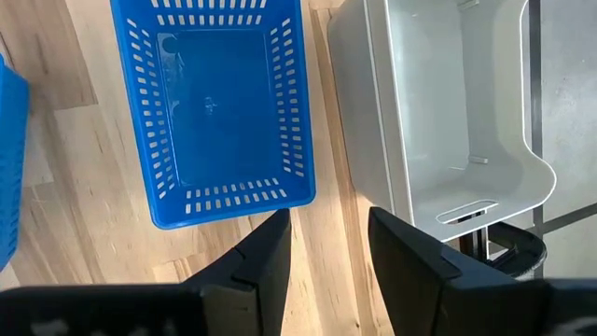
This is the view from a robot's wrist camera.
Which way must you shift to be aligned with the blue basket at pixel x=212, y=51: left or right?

Left, as far as I can tell.

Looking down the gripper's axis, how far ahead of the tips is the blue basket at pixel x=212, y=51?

16.5 cm ahead.

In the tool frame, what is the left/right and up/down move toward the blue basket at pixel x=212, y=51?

The gripper should go 8.4 cm left and 5.9 cm up.

